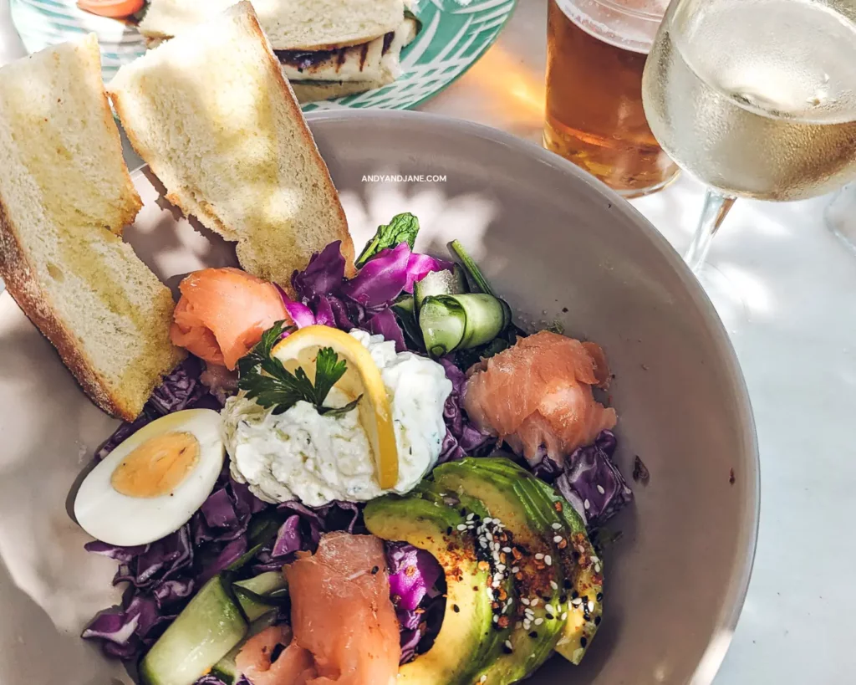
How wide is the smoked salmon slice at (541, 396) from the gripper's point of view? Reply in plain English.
Roughly 0.051 metres.

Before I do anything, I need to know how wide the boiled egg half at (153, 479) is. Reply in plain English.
My estimate is 0.035 metres.

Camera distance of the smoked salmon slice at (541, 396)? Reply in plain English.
Looks like 0.395 metres.

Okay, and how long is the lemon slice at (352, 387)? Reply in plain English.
Best guess, 0.059 metres.

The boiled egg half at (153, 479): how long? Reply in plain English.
It's about 0.059 metres long.

